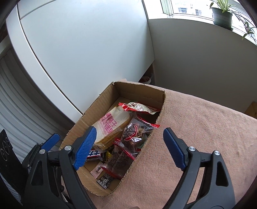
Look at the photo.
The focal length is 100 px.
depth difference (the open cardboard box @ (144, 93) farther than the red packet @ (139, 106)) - 4.6 cm.
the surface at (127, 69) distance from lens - 45.7 cm.
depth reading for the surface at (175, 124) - 22.1 cm.
